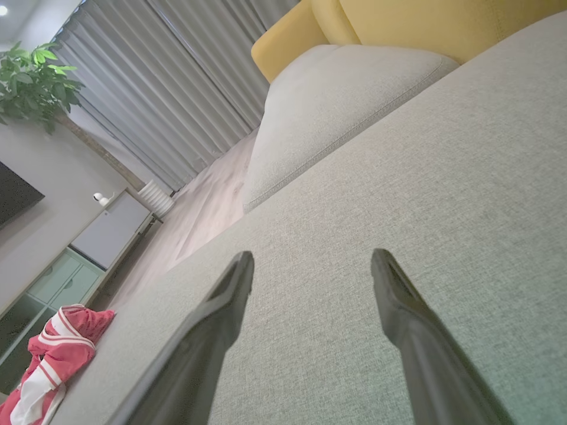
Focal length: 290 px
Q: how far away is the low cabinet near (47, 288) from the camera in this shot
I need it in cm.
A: Estimated at 193 cm.
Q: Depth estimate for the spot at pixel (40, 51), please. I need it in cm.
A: Looks like 284 cm.
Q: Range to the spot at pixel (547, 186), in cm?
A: That's 16 cm.
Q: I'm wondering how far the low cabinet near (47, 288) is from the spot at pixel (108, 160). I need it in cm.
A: Estimated: 172 cm.
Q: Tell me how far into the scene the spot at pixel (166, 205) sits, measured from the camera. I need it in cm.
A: 342 cm or so.
